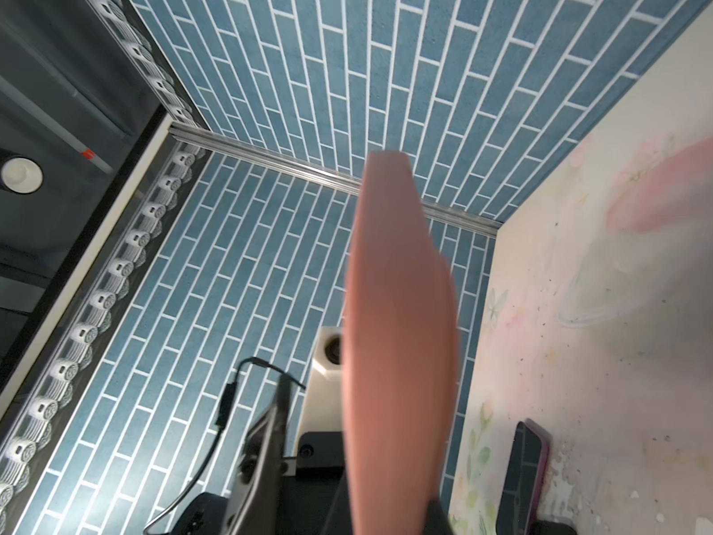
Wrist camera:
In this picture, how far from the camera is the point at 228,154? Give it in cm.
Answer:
It's about 90.4 cm away.
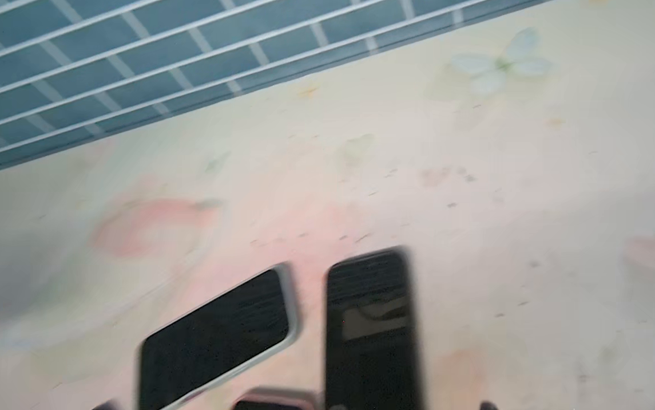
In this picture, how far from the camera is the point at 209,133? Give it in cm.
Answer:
It's about 56.4 cm away.
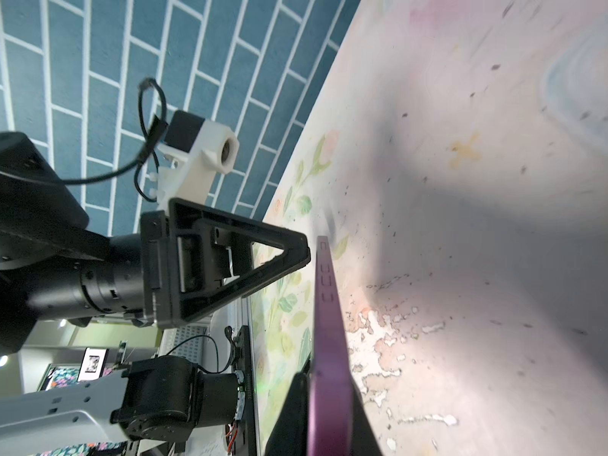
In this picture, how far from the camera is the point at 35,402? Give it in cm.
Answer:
It's about 30.3 cm away.
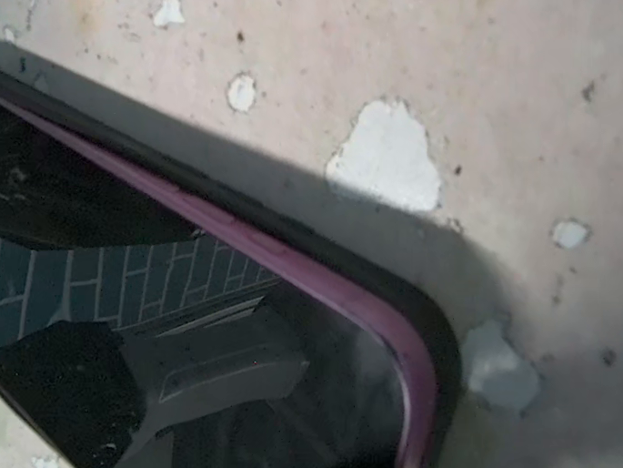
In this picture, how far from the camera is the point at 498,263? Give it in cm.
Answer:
It's about 9.3 cm away.
